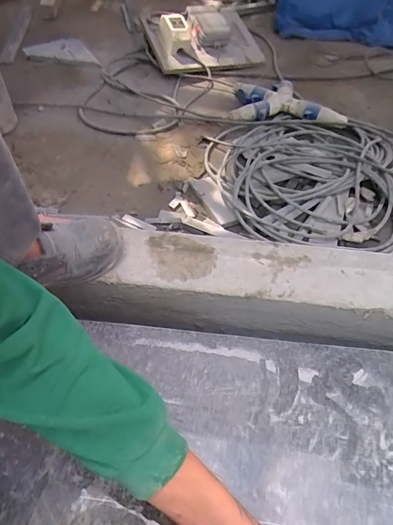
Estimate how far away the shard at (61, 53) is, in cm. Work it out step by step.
Edges: (22, 49), (94, 55)
True size ≈ 27.7 cm
Size in pixels = √((94 − 22)² + (55 − 49)²) = 72 px
Focal length ≈ 380 px
Distance = focal length × true size ÷ size in pixels = 380 × 27.7 ÷ 72 = 146.2 cm
